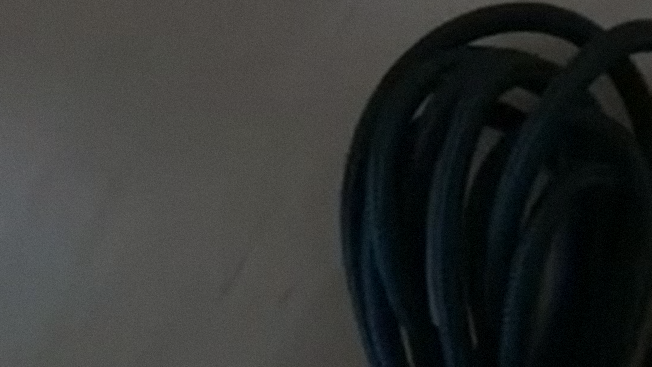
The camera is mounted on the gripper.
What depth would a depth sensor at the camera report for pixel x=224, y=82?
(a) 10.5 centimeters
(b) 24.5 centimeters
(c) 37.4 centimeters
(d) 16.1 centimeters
(a)
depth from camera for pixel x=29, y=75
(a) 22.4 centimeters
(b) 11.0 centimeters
(b)
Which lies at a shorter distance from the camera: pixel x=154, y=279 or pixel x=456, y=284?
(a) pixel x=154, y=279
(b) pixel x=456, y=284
(b)
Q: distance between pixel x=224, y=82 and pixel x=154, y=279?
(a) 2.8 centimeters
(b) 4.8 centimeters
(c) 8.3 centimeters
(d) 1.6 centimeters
(a)
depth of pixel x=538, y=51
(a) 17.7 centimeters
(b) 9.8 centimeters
(b)
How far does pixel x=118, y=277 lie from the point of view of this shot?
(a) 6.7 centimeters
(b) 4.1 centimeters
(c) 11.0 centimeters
(c)
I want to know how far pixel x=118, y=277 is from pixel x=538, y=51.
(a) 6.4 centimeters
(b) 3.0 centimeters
(a)
